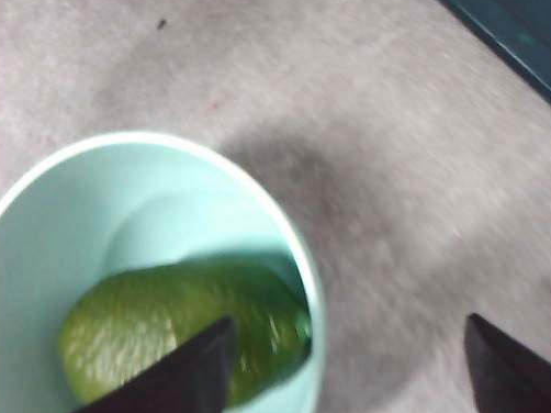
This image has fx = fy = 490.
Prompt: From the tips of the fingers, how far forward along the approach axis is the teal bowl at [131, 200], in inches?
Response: approx. 2.6 in

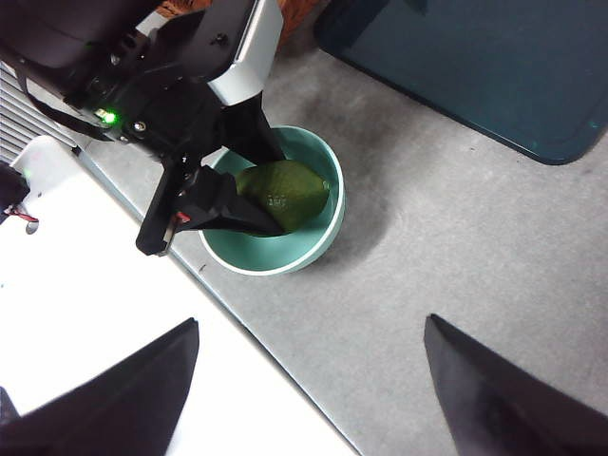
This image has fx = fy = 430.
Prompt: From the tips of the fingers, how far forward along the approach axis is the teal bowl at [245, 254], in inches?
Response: approx. 8.1 in

